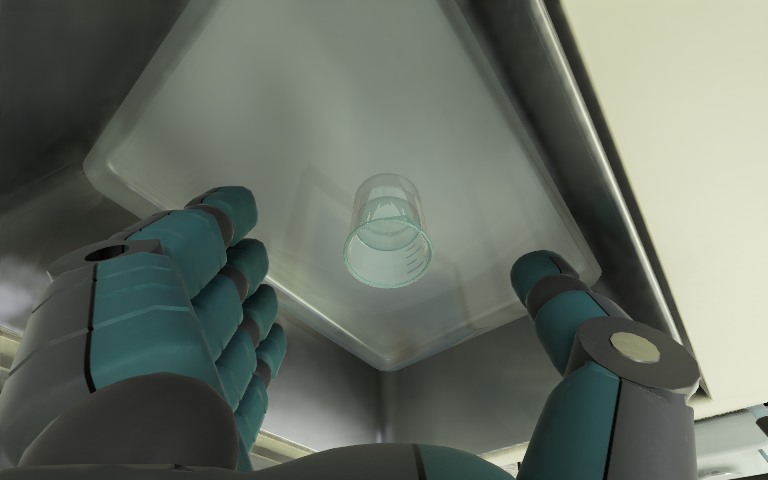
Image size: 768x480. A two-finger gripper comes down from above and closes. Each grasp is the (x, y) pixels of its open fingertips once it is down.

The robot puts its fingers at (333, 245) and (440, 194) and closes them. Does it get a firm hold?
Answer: Yes

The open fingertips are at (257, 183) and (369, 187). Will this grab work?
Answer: No

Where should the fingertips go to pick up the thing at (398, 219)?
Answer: [[331, 228], [443, 226]]

